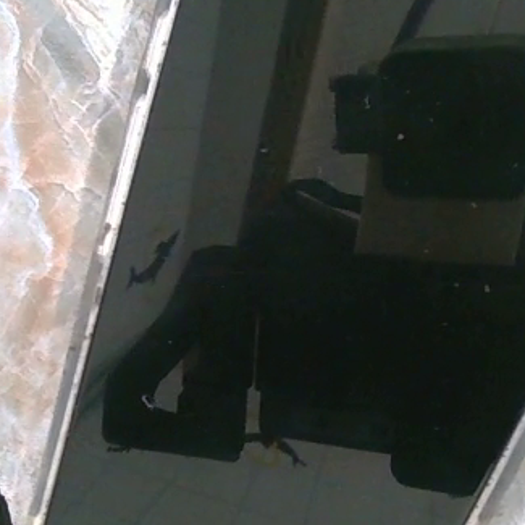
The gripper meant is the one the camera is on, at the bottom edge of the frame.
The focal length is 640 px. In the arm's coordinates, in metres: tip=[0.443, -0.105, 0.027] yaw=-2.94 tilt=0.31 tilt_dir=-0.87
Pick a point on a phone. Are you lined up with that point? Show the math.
Phone: pixel (391, 178)
Spot straight below the gripper: (327, 456)
Error right in the picture ≈ 0.010 m
Error up in the picture ≈ 0.050 m
Picture right, in the arm's axes = (cos(yaw), sin(yaw)) = (cos(-2.94), sin(-2.94)) = (-0.980, -0.200)
Picture up, in the arm's axes = (-sin(yaw), cos(yaw)) = (0.200, -0.980)
Move = error right × picture right + error up × picture up = 0.010 × (-0.980, -0.200) + 0.050 × (0.200, -0.980) = (0.000, -0.051) m
Target = tip + move = (0.443, -0.105) + (0.000, -0.051) = (0.443, -0.156) m
Distance to move = √(0.000² + (-0.051)²) = 0.051 m
Lined up (within 0.02 m)? 0.051 ≥ 0.02, so no
